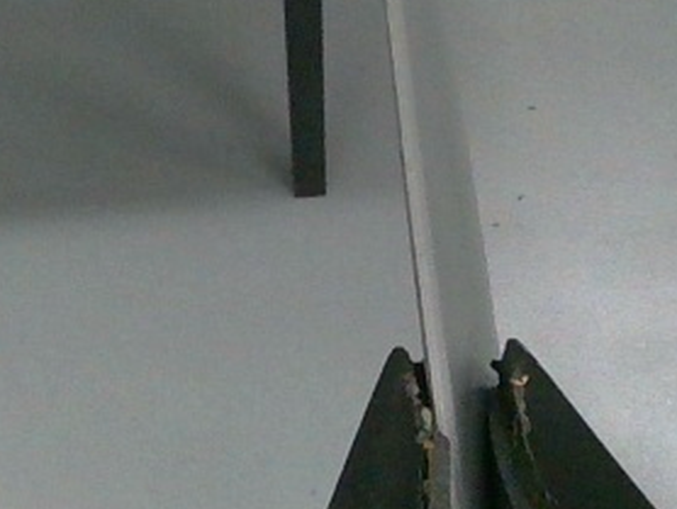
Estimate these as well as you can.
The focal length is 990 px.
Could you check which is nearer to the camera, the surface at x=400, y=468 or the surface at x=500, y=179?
The surface at x=400, y=468.

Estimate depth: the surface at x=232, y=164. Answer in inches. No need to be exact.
About 43 inches.

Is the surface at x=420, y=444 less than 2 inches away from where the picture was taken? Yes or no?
No.

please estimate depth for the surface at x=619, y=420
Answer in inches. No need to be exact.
About 4 inches.

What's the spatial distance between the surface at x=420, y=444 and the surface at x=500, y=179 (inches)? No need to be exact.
About 2 inches.

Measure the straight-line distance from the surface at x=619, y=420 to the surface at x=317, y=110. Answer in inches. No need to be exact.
About 36 inches.

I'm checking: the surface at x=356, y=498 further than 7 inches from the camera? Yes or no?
No.

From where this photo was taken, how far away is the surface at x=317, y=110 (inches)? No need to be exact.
About 39 inches.

